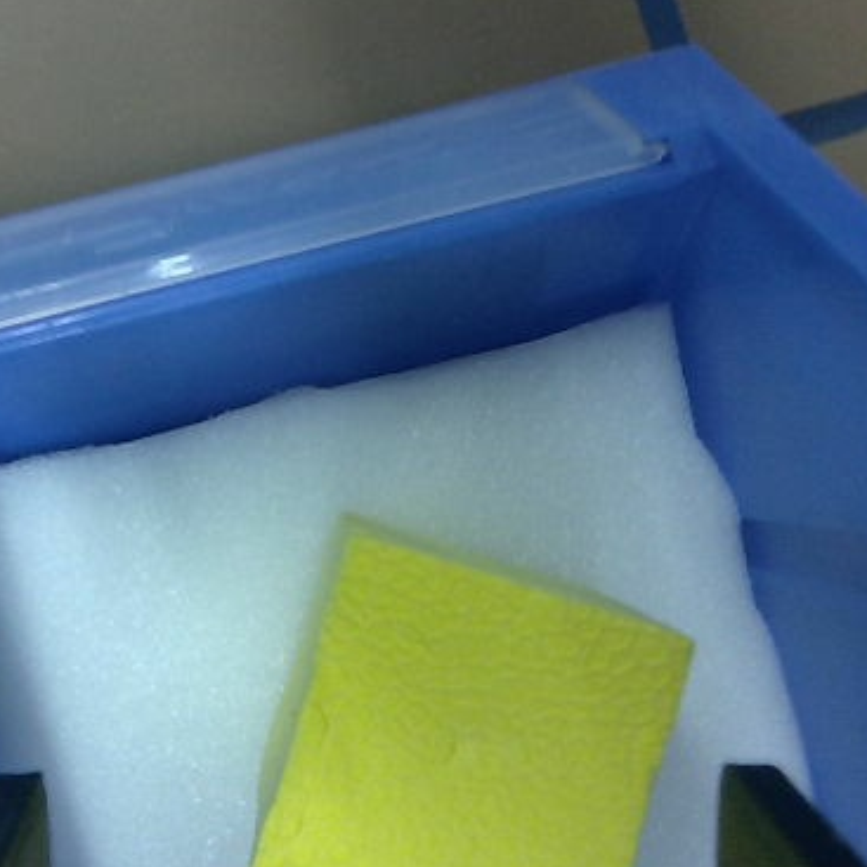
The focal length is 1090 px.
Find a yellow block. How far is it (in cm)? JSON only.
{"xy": [473, 766], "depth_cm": 18.5}
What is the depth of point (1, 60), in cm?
27.6
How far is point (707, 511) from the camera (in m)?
0.245
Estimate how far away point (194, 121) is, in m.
0.274
